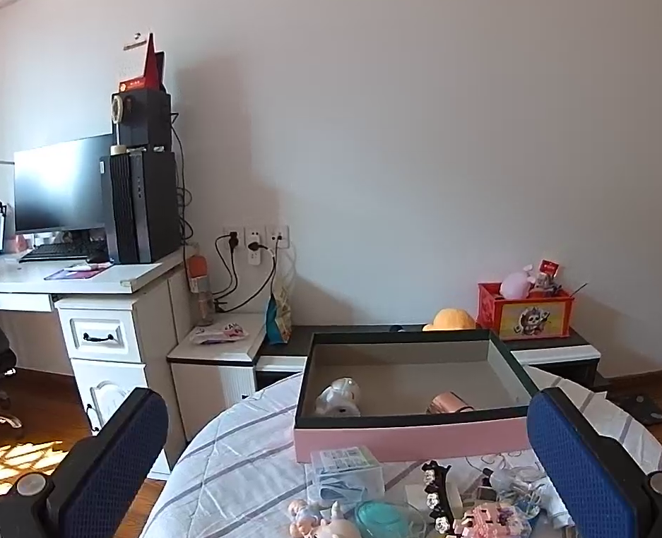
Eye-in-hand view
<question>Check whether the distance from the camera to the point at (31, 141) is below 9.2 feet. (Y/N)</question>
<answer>Y</answer>
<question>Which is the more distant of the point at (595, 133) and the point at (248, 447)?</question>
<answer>the point at (595, 133)</answer>
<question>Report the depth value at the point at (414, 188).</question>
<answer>approximately 5.2 feet</answer>
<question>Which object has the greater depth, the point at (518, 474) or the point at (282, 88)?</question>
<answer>the point at (282, 88)</answer>
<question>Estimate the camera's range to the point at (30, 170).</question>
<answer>approximately 4.8 feet</answer>
